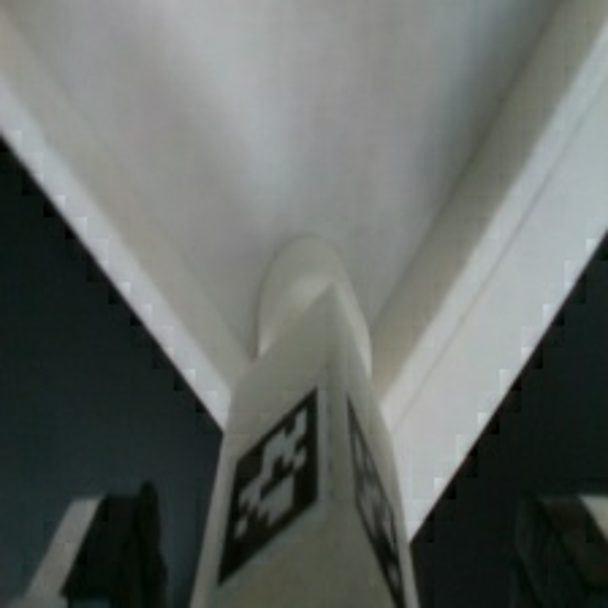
1. Tell me by how much the surface at [109, 104] is farther from the camera than the surface at [63, 579]. Measure in millimetres. No need to be exact.
61 millimeters
2. Tell me by how much the surface at [584, 386] is farther from the camera than the surface at [286, 313]. Measure in millimetres. No need to be exact.
48 millimeters
3. Tell me by how much the surface at [172, 544] is farther from the camera than the surface at [422, 392]. Measure in millimetres. No need to be exact.
30 millimeters
4. what depth is the surface at [582, 340] at
Measure in millimetres. No need to be exact.
161 millimeters
